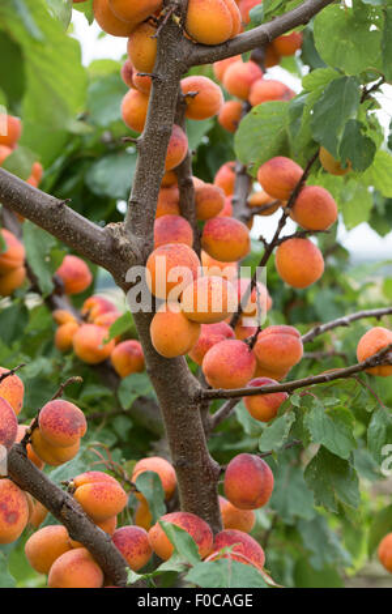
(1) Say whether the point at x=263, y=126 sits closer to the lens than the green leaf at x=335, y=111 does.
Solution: No.
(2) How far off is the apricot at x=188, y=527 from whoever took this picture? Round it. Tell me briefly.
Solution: Roughly 85 centimetres from the viewpoint.
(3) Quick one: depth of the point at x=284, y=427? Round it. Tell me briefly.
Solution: Approximately 85 centimetres.
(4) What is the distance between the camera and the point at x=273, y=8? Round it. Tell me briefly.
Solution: The camera is 88 centimetres from the point at x=273, y=8.
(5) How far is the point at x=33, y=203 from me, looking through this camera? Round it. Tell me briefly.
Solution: 82 centimetres, roughly.
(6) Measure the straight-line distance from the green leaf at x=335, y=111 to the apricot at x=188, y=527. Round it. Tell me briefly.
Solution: Looks like 34 centimetres.
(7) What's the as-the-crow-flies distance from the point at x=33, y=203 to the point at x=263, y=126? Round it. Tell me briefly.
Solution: approx 28 centimetres
